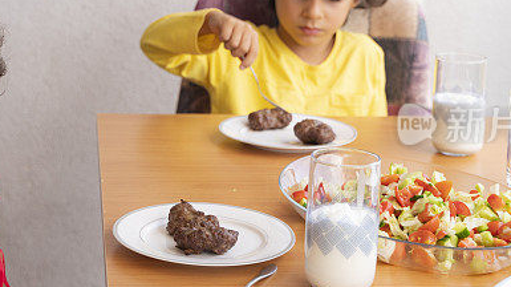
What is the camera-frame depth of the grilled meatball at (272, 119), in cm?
173.8
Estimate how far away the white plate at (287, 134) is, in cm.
170.7
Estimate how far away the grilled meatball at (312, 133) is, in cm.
165.2
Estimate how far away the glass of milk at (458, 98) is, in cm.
160.4
